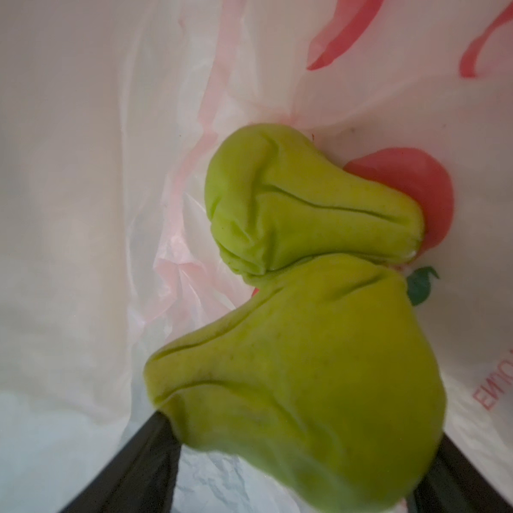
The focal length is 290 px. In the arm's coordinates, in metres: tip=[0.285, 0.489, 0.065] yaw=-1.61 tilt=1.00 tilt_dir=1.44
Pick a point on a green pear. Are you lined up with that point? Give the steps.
Green pear: at (296, 377)
Where the gripper would land if it went straight down: (285, 417)
Offset right in the image ≈ 0.014 m
Offset up in the image ≈ 0.031 m
Image right, in the arm's axes = (cos(yaw), sin(yaw)) = (cos(-1.61), sin(-1.61)) = (-0.039, -0.999)
Image up, in the arm's axes = (-sin(yaw), cos(yaw)) = (0.999, -0.039)
Move = offset right × image right + offset up × image up = 0.014 × (-0.039, -0.999) + 0.031 × (0.999, -0.039) = (0.030, -0.015) m
Target = tip + move = (0.285, 0.489) + (0.030, -0.015) = (0.315, 0.474) m
Length of the move = √(0.030² + (-0.015)²) = 0.034 m
Lined up (within 0.02 m)? 0.034 ≥ 0.02, so no
